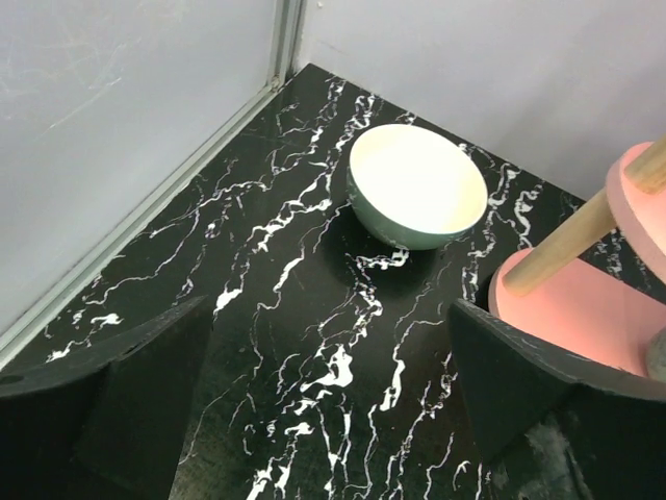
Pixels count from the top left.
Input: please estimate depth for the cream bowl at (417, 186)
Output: 48.2 cm
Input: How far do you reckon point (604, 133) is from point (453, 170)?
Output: 23.0 cm
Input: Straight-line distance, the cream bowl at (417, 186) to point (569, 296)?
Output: 21.0 cm
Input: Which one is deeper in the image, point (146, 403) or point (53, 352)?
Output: point (53, 352)
